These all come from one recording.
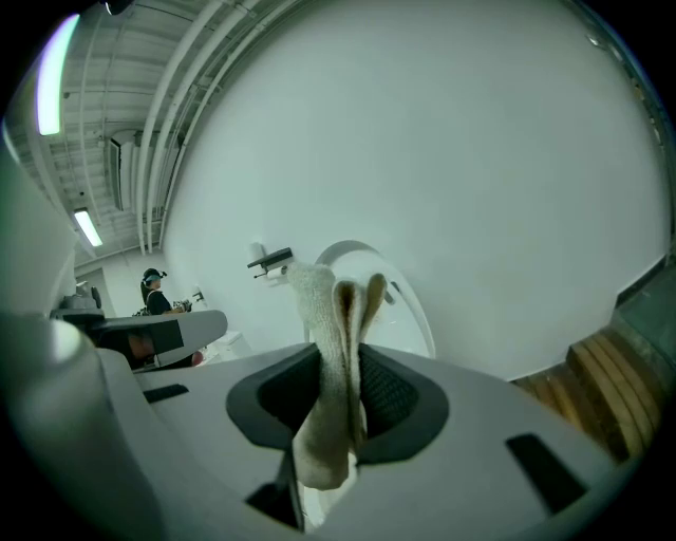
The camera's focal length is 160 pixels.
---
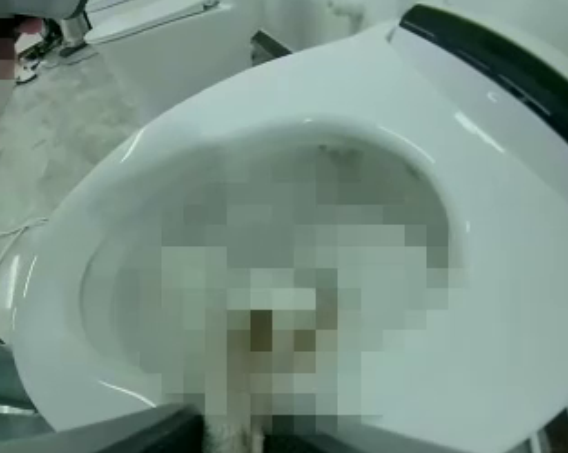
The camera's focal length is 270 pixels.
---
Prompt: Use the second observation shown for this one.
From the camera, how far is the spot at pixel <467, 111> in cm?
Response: about 22.6 cm

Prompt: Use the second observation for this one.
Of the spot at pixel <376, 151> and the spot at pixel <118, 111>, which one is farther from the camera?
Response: the spot at pixel <118, 111>

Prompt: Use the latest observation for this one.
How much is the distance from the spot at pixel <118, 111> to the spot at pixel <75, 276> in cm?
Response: about 128.9 cm

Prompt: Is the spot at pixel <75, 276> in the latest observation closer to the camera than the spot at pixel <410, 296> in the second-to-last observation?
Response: yes

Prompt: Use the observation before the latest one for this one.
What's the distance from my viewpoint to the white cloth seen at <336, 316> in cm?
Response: about 9.7 cm

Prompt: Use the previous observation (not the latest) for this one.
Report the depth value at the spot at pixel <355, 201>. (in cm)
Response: about 58.5 cm

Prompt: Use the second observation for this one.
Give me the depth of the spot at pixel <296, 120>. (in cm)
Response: about 26.6 cm

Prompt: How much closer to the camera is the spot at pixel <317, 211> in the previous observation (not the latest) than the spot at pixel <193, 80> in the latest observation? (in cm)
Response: 22.6 cm

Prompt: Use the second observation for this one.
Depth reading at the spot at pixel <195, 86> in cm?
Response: about 91.2 cm

